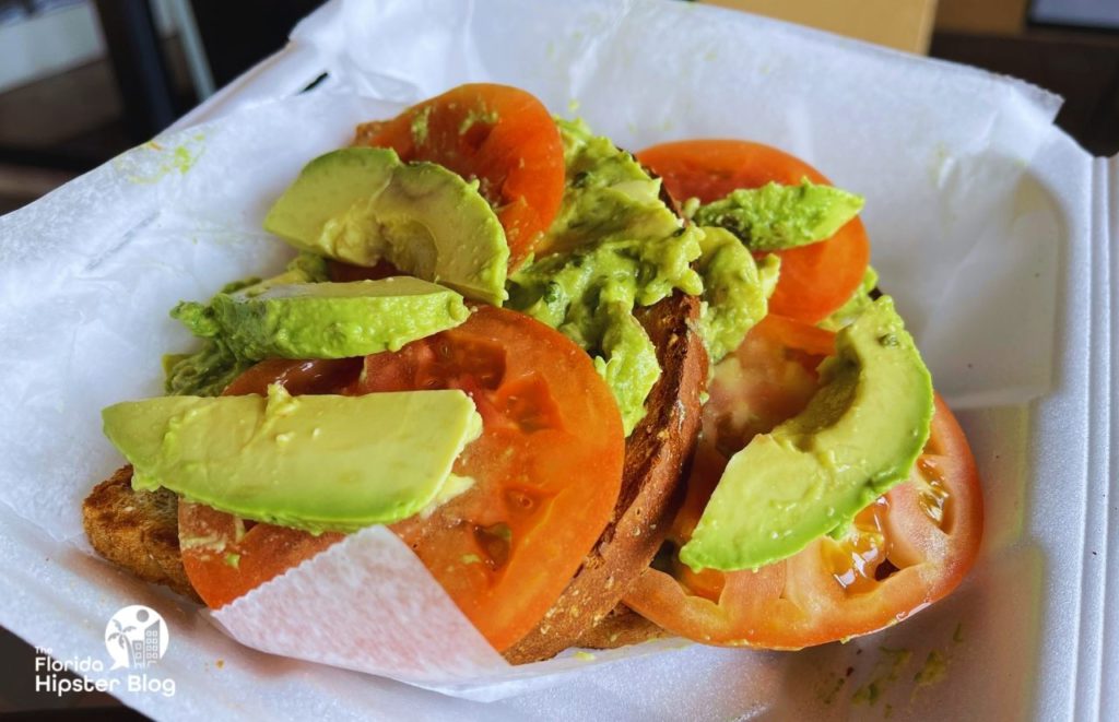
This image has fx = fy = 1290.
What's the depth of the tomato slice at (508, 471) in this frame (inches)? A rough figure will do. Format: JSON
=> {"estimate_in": 9}
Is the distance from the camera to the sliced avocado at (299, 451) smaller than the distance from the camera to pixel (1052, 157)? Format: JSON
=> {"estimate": true}
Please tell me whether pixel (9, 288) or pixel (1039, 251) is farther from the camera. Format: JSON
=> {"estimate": "pixel (1039, 251)"}
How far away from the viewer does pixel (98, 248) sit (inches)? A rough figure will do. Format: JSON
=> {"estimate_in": 11}
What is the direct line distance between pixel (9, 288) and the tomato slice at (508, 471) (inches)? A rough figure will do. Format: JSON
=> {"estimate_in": 5}
